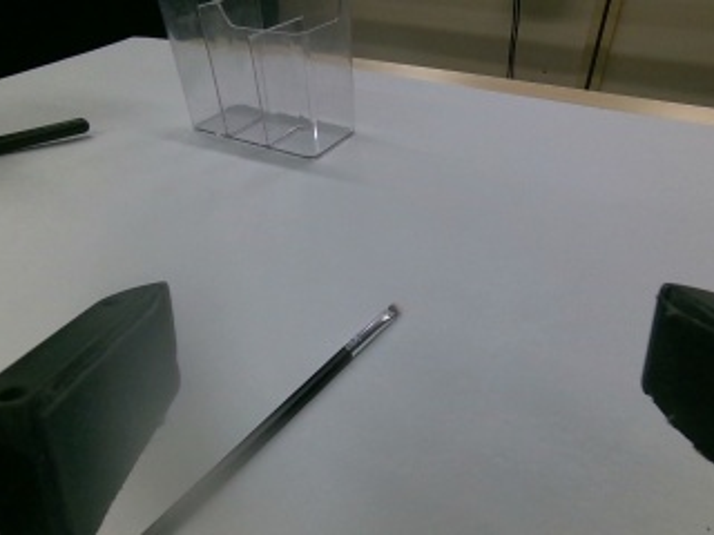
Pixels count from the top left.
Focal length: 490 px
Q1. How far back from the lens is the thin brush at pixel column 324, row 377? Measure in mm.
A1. 196 millimetres

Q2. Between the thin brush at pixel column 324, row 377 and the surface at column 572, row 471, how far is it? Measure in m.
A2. 0.095 metres

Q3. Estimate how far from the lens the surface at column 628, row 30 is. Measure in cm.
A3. 126.5 centimetres

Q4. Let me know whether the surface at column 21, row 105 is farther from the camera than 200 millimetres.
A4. yes

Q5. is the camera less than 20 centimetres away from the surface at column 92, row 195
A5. no

